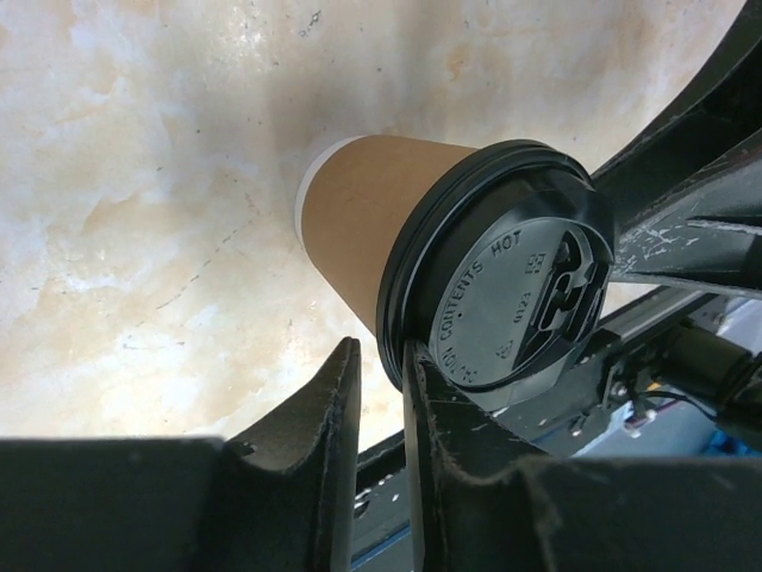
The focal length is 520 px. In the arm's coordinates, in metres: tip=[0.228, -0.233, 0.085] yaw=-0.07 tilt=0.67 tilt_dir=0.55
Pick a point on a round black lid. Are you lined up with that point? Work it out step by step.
Round black lid: at (492, 291)
Going straight down, the gripper lands at: (268, 250)
Offset right in the picture ≈ 0.029 m
Offset up in the picture ≈ 0.018 m (measured parallel to the ground, though from here the point appears below the landing spot)
Picture right, in the arm's axes = (cos(yaw), sin(yaw)) = (cos(-0.07), sin(-0.07)) = (0.998, -0.070)
Picture up, in the arm's axes = (-sin(yaw), cos(yaw)) = (0.070, 0.998)
Move = offset right × picture right + offset up × picture up = 0.029 × (0.998, -0.070) + 0.018 × (0.070, 0.998) = (0.030, 0.016) m
Target = tip + move = (0.228, -0.233) + (0.030, 0.016) = (0.258, -0.217) m
Length of the move = √(0.030² + 0.016²) = 0.034 m
Lined up (within 0.02 m)? 0.034 ≥ 0.02, so no
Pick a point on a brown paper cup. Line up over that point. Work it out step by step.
Brown paper cup: at (369, 179)
Going straight down, the gripper lands at: (268, 250)
Offset right in the picture ≈ 0.020 m
Offset up in the picture ≈ 0.039 m
Picture right, in the arm's axes = (cos(yaw), sin(yaw)) = (cos(-0.07), sin(-0.07)) = (0.998, -0.070)
Picture up, in the arm's axes = (-sin(yaw), cos(yaw)) = (0.070, 0.998)
Move = offset right × picture right + offset up × picture up = 0.020 × (0.998, -0.070) + 0.039 × (0.070, 0.998) = (0.023, 0.038) m
Target = tip + move = (0.228, -0.233) + (0.023, 0.038) = (0.251, -0.195) m
Length of the move = √(0.023² + 0.038²) = 0.044 m
Already lined up (within 0.02 m)? 0.044 ≥ 0.02, so no
